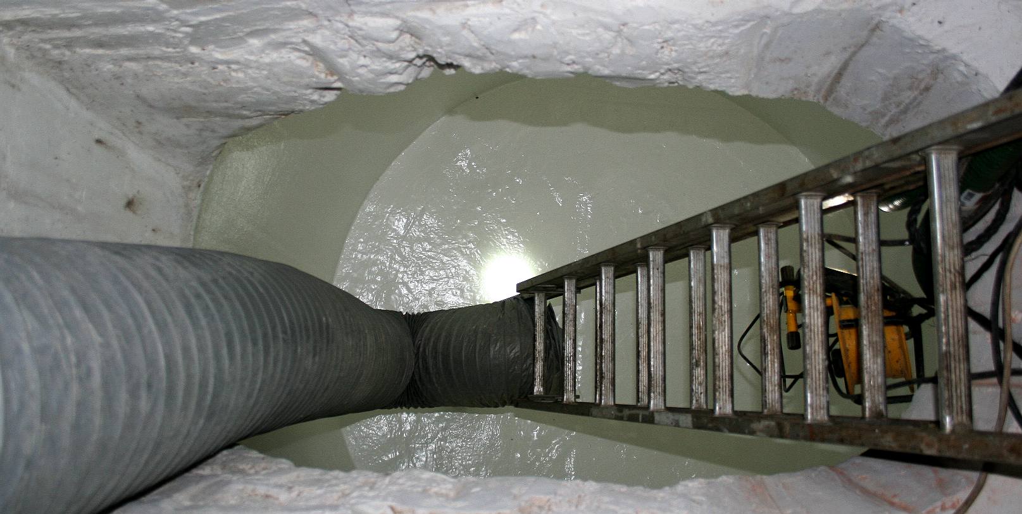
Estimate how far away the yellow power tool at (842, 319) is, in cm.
149.6
